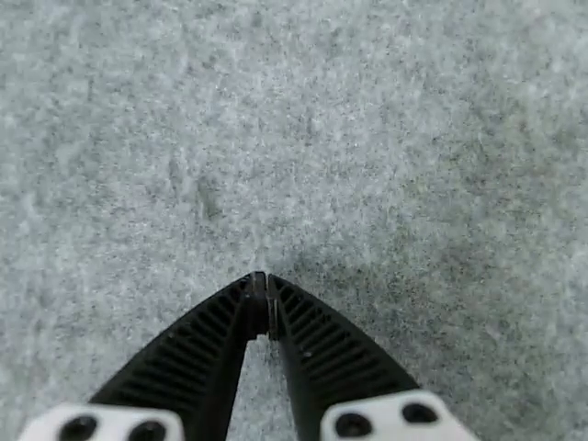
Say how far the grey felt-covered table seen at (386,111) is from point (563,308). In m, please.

0.091 metres

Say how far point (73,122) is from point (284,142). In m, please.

0.082 metres

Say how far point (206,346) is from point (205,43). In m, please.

0.122 metres

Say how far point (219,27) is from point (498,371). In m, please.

0.162 metres

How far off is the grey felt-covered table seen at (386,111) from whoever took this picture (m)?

Estimated at 0.157 metres.

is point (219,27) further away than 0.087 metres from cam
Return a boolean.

True

